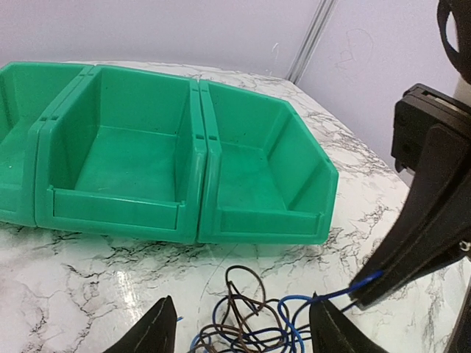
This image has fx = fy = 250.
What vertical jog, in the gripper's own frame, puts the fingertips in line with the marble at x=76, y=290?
Down 41 mm.
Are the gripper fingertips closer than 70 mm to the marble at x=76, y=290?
No.
